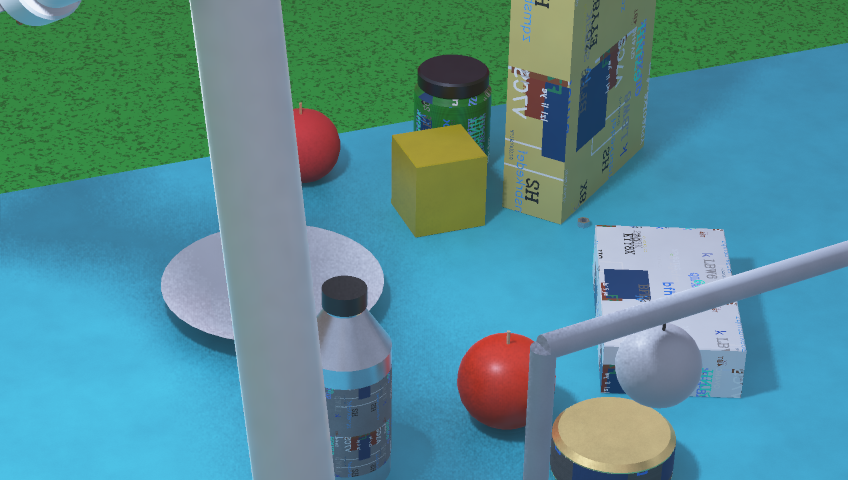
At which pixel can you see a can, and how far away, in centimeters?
[612,442], 128.6 centimeters

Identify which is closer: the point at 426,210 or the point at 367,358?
the point at 367,358

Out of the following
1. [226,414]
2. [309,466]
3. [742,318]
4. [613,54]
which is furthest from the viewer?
[613,54]

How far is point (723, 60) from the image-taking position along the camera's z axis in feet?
12.05

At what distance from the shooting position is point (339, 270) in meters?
1.52

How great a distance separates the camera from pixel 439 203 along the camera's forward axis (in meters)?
1.57

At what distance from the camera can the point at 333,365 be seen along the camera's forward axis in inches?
48.69

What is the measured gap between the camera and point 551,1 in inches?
59.36

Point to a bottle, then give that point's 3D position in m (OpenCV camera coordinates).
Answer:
(356, 381), at (-0.044, 0.093, 1.242)

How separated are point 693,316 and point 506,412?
178 millimetres

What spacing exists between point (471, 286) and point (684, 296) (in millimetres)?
605

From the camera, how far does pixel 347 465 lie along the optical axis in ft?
4.19

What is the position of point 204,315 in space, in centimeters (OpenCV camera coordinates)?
(-16.9, 5.8, 145.8)

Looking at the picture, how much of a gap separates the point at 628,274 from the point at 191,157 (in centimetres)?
193.9

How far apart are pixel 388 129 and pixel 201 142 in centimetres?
164.7

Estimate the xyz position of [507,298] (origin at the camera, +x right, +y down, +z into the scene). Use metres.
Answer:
(0.066, 0.046, 1.503)

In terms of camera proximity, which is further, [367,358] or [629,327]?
[367,358]

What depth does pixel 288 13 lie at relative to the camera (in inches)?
150.74

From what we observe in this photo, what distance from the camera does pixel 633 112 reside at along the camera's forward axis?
167.8 cm
